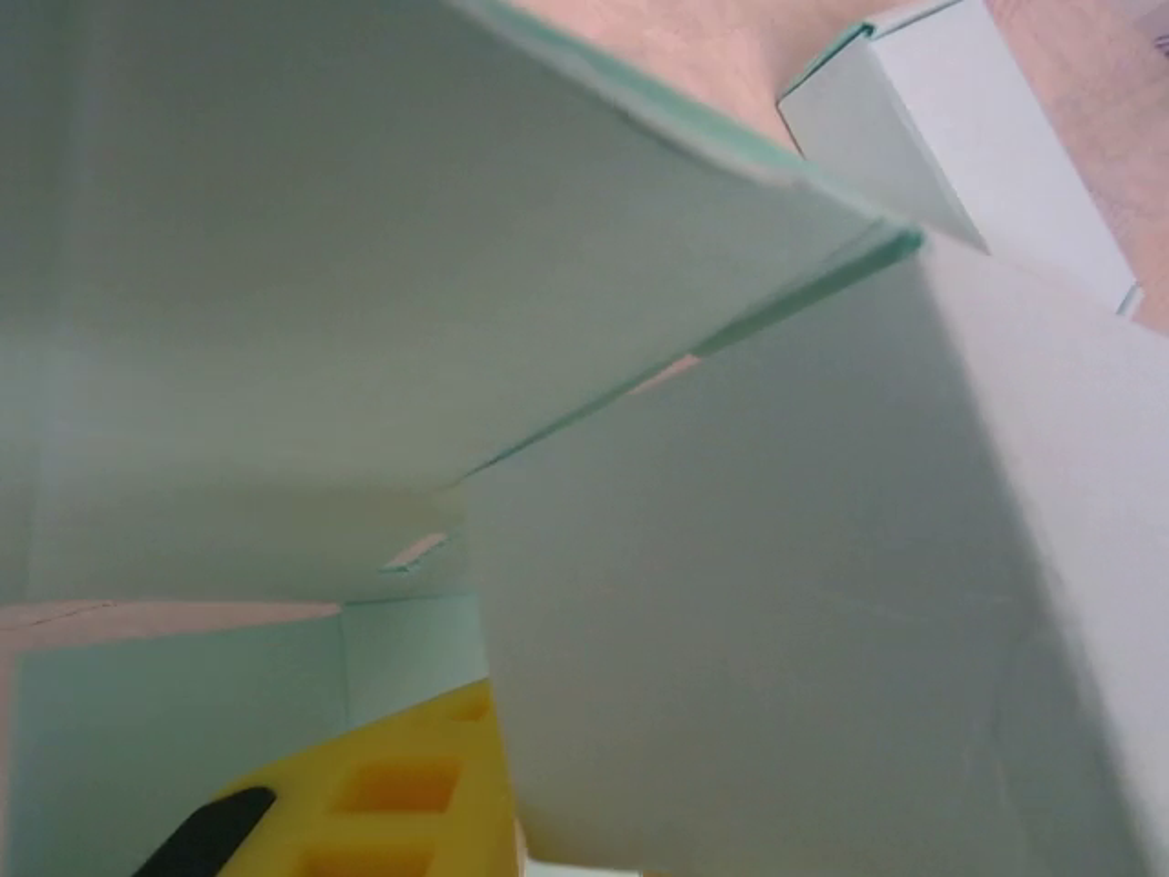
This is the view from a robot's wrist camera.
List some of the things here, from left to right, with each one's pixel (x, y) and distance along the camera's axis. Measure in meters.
- white cardboard box: [115, 744]; 0.124 m
- white cardboard box: [926, 108]; 0.246 m

